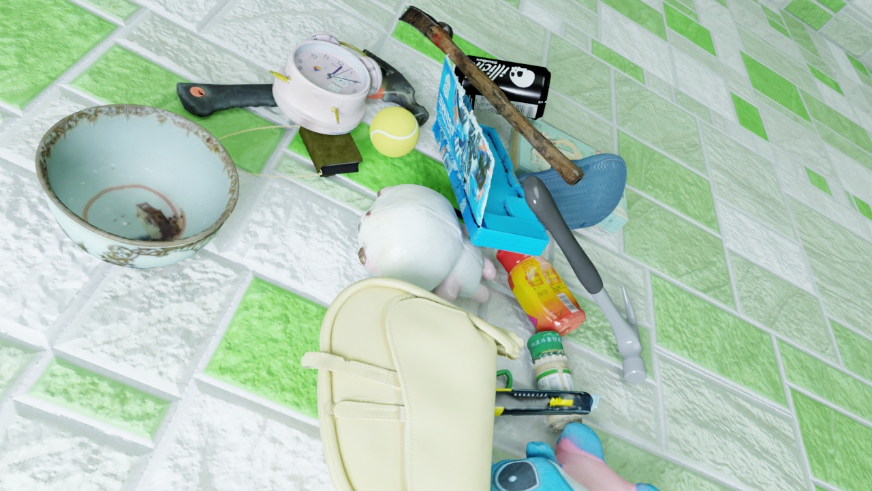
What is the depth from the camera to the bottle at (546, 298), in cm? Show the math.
Edge pixels: (506, 251), (563, 335)
Real span parallel to the image plane: about 12.8 cm
Apparent span = sqrt((563 - 506)^2 + (335 - 251)^2) = 102 px
Focal length: about 630 px
Distance = focal length * real span / apparent span = 630 * 12.8 / 102 = 79.1 cm
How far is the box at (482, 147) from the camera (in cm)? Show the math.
Edge pixels: (445, 59), (539, 254)
Real span parallel to the image plane: about 25.7 cm
Apparent span = sqrt((539 - 445)^2 + (254 - 59)^2) = 216 px
Distance = focal length * real span / apparent span = 630 * 25.7 / 216 = 75.0 cm
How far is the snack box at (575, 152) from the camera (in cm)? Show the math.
Edge pixels: (511, 132), (627, 211)
Real span parallel to the image plane: about 21.8 cm
Apparent span = sqrt((627 - 511)^2 + (211 - 132)^2) = 140 px
Distance = focal length * real span / apparent span = 630 * 21.8 / 140 = 98.1 cm
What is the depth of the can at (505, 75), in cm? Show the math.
Edge pixels: (454, 72), (549, 87)
Real span parallel to the image plane: about 14.6 cm
Apparent span = sqrt((549 - 454)^2 + (87 - 72)^2) = 96 px
Distance = focal length * real span / apparent span = 630 * 14.6 / 96 = 95.8 cm
